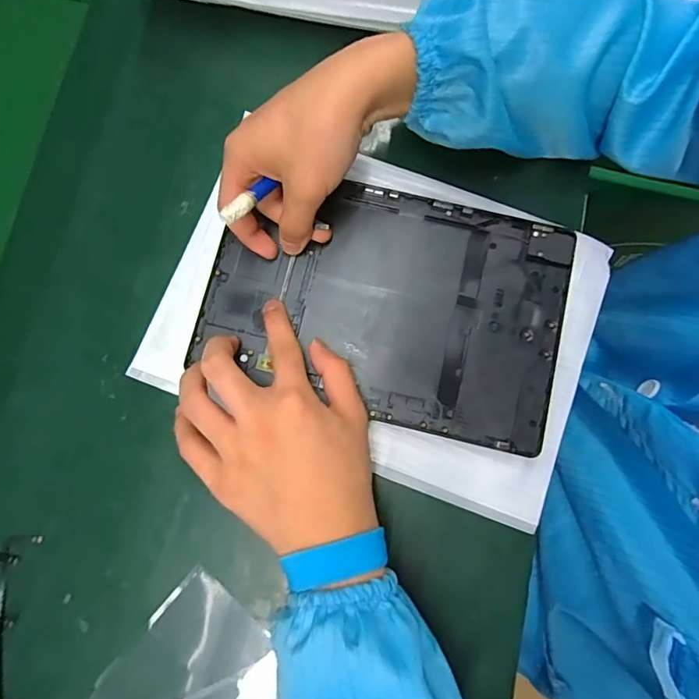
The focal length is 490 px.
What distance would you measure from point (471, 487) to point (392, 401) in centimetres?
7.4

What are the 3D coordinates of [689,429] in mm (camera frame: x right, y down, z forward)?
(191, 44, 279)

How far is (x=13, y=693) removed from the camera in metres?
0.315

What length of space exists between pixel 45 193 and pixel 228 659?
0.329 metres

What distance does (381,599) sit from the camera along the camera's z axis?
26.3 cm

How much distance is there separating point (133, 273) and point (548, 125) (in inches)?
11.54

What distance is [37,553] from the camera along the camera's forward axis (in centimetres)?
32.3

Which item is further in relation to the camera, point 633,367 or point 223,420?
point 633,367

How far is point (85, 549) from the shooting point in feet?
1.060

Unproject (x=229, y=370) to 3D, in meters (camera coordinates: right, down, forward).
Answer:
(-0.067, 0.010, 0.280)

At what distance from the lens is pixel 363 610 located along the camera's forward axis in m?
0.256

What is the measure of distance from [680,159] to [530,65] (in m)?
0.139

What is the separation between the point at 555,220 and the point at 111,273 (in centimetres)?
31.0

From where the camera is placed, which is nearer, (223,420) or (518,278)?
(223,420)

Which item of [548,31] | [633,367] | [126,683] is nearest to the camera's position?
[548,31]

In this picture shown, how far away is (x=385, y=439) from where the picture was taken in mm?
325

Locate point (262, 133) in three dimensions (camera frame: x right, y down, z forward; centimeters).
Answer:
(-4.9, -12.2, 27.0)

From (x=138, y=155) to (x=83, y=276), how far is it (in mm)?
96

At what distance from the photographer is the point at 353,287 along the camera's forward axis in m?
0.337

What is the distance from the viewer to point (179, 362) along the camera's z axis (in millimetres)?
331

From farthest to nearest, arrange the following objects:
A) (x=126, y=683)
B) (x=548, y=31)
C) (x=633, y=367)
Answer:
1. (x=633, y=367)
2. (x=126, y=683)
3. (x=548, y=31)

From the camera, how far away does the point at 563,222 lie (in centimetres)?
33.9

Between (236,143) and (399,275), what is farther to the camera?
(399,275)
